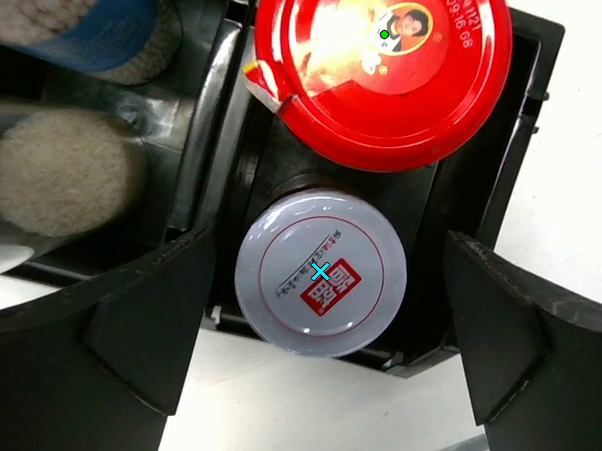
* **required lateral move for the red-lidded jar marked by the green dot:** right
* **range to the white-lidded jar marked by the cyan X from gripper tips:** 1.6 centimeters
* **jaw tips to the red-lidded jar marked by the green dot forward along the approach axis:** 1.4 centimeters
